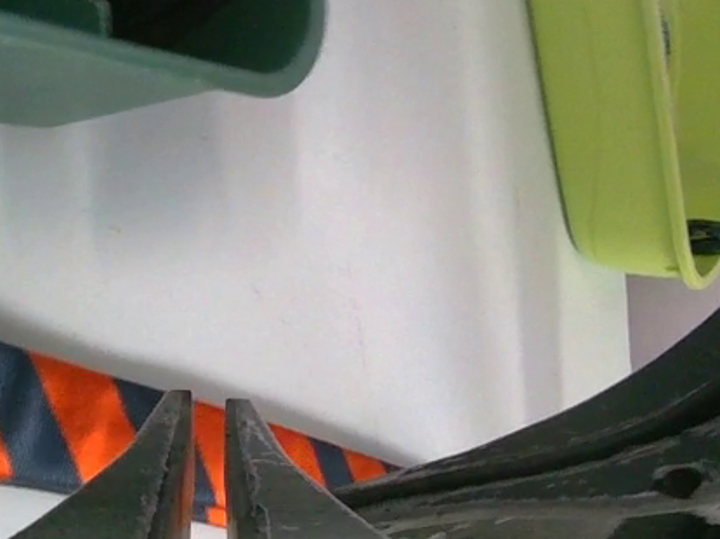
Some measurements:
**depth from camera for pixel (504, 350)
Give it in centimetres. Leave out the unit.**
48.6

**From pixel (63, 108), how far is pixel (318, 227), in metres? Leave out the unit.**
0.161

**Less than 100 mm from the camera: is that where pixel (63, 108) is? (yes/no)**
no

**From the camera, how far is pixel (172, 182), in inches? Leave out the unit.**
9.9

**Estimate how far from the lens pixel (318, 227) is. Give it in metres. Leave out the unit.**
0.324

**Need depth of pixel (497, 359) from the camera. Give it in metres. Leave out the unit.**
0.475

